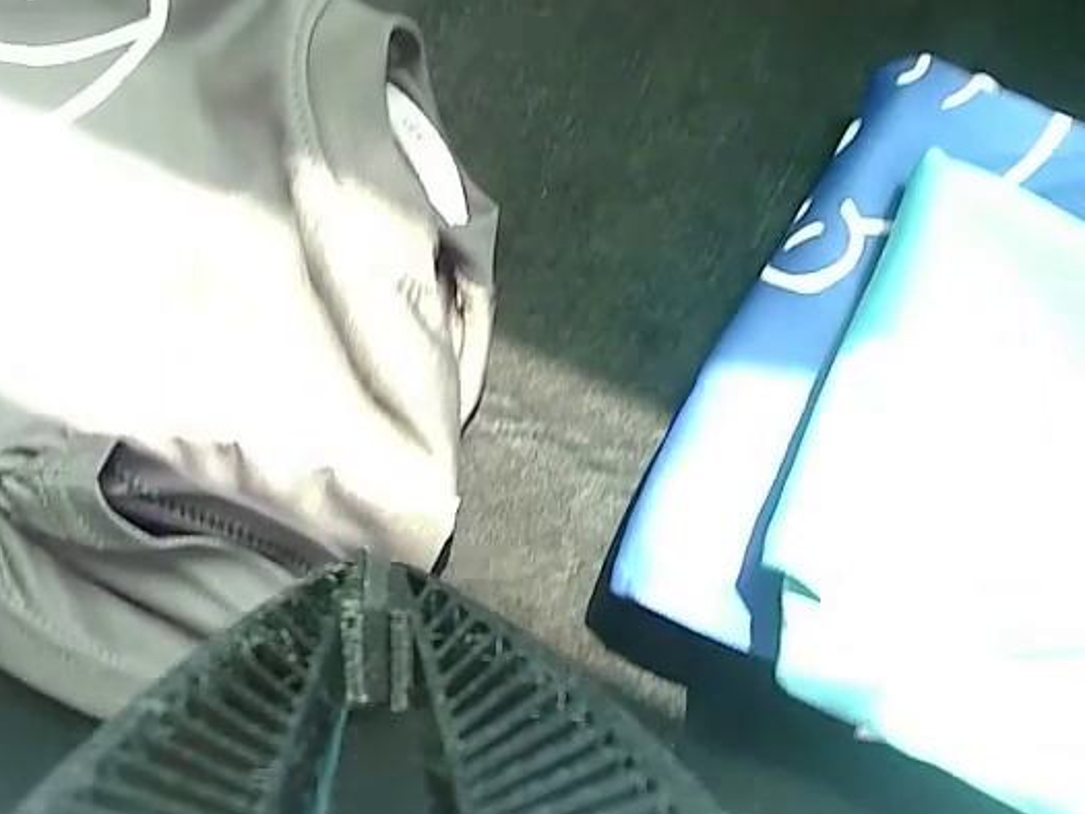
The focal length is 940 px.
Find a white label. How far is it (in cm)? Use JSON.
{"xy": [424, 147], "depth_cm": 27.4}
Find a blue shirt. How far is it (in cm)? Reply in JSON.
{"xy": [714, 467], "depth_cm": 24.5}
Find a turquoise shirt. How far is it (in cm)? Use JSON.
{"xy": [941, 467], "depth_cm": 22.1}
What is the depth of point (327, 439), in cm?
28.2
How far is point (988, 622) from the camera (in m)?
0.221
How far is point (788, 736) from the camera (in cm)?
30.2
